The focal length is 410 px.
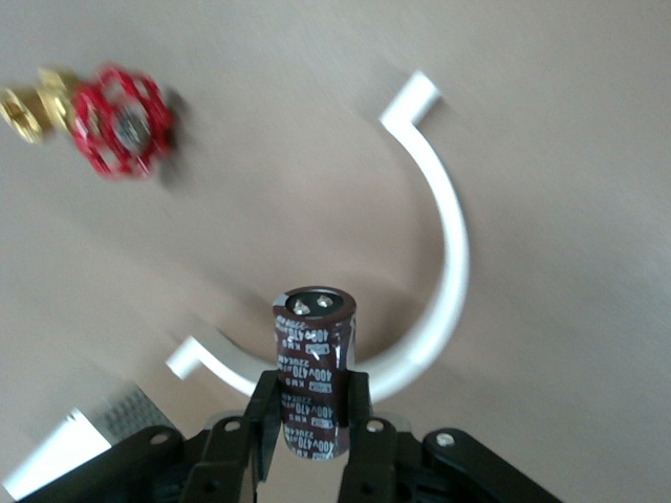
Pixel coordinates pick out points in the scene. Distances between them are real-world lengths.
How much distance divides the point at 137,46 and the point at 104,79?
0.046m

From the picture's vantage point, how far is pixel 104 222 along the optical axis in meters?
0.240

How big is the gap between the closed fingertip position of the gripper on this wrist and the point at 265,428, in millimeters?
38

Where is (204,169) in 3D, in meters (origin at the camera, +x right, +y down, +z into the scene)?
(-0.072, -0.047, 0.218)

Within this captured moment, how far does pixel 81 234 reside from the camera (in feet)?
0.806

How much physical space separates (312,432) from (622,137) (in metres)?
0.178

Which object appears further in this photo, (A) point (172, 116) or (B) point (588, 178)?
(A) point (172, 116)

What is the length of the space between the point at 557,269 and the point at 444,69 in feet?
0.353

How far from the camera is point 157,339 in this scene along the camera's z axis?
0.253m

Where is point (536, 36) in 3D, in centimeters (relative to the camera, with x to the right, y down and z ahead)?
(8.4, -9.4, 17.2)

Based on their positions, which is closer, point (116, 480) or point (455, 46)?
point (116, 480)

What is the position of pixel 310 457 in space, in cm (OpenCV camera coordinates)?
(-1.0, 7.6, 15.2)

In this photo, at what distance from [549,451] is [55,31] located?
348mm

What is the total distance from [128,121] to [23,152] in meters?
0.109

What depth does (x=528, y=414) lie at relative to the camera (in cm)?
21.4

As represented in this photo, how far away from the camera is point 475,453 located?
0.104 metres

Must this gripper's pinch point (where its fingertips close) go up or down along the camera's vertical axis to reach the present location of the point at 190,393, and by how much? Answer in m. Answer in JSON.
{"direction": "down", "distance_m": 0.025}

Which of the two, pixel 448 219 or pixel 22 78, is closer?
pixel 448 219

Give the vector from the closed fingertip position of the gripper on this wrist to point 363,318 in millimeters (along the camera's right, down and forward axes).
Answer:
(24, -29, 56)

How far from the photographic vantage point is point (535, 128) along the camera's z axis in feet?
0.591

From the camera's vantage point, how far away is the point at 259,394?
0.462 feet

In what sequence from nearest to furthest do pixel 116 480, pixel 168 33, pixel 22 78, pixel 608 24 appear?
pixel 116 480 → pixel 608 24 → pixel 168 33 → pixel 22 78

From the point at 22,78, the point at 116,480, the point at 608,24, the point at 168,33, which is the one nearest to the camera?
the point at 116,480

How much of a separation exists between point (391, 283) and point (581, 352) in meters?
0.100

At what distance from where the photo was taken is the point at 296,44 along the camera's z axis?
0.193 meters

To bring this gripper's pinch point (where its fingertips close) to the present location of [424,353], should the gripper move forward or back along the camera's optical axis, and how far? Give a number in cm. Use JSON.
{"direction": "forward", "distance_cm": 3.4}

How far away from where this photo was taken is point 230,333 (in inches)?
9.46
